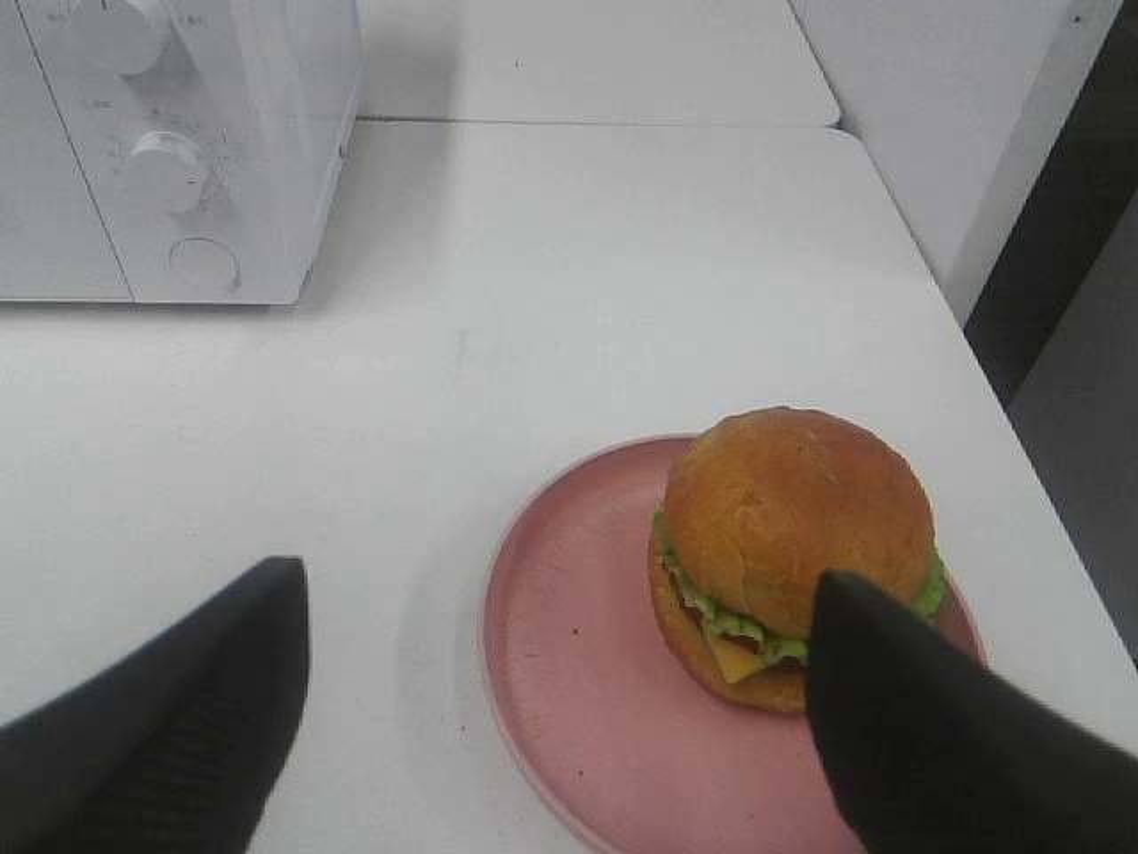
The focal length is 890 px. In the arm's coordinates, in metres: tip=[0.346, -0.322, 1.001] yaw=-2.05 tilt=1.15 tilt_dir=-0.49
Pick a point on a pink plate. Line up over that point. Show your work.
Pink plate: pixel (571, 659)
Where the gripper would land: below the image
Gap right in the image: about 0.015 m
Gap up in the image: about 0.123 m
Image right, in the arm's axes = (cos(yaw), sin(yaw)) = (cos(-2.05), sin(-2.05)) = (-0.461, -0.887)
Image up, in the arm's axes = (-sin(yaw), cos(yaw)) = (0.887, -0.461)
Move = gap right * image right + gap up * image up = 0.015 * (-0.461, -0.887) + 0.123 * (0.887, -0.461) = (0.102, -0.070) m
Target = tip + move = (0.346, -0.322) + (0.102, -0.070) = (0.448, -0.392) m
Distance to move = sqrt(0.102^2 + (-0.070)^2) = 0.124 m
Lined up to begin with (within 0.02 m)? 0.124 >= 0.02, so no
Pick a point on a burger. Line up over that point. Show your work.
Burger: pixel (793, 554)
Where the gripper would land: below the image
Gap right in the image: about 0.089 m
Gap up in the image: about 0.117 m
Image right, in the arm's axes = (cos(yaw), sin(yaw)) = (cos(-2.05), sin(-2.05)) = (-0.461, -0.887)
Image up, in the arm's axes = (-sin(yaw), cos(yaw)) = (0.887, -0.461)
Move = gap right * image right + gap up * image up = 0.089 * (-0.461, -0.887) + 0.117 * (0.887, -0.461) = (0.063, -0.133) m
Target = tip + move = (0.346, -0.322) + (0.063, -0.133) = (0.409, -0.455) m
Distance to move = sqrt(0.063^2 + (-0.133)^2) = 0.147 m
Lined up to begin with (within 0.02 m)? 0.147 >= 0.02, so no
